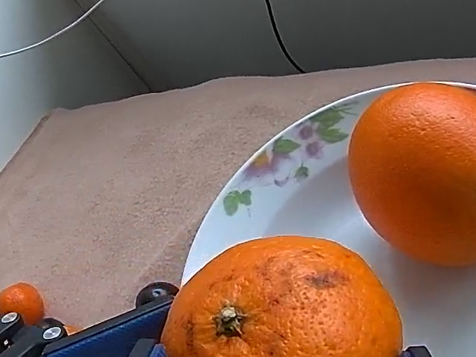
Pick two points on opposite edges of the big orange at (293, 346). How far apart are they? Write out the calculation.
True span ~ 6.1 cm
Edge pixels: (167, 352), (402, 341)
Span in the image = sqrt((402 - 167)**2 + (352 - 341)**2) = 235 px
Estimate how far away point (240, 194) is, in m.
0.23
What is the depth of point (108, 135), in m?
0.39
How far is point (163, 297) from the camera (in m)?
0.16
